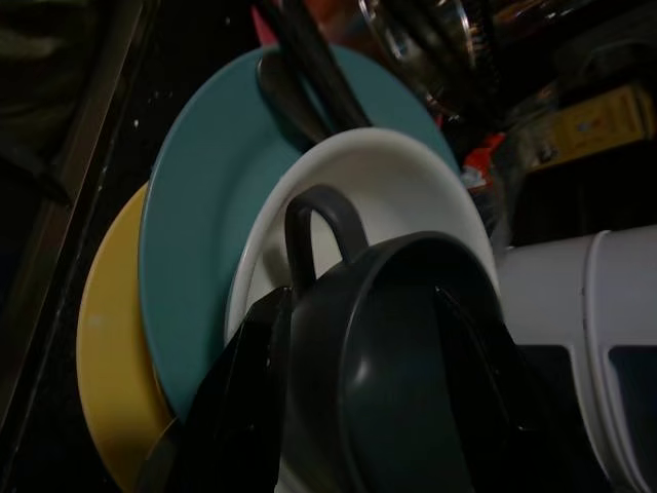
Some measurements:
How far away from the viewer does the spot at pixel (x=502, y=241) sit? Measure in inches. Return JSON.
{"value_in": 15.4}
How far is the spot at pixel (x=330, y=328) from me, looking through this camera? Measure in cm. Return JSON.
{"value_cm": 10.6}
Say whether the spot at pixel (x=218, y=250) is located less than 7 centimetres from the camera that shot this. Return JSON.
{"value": false}
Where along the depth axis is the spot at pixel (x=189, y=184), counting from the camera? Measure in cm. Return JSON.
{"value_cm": 15.2}
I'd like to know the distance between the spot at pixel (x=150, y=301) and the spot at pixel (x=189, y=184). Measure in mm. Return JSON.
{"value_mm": 45}
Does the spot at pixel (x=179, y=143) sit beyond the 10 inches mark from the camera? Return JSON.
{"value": false}
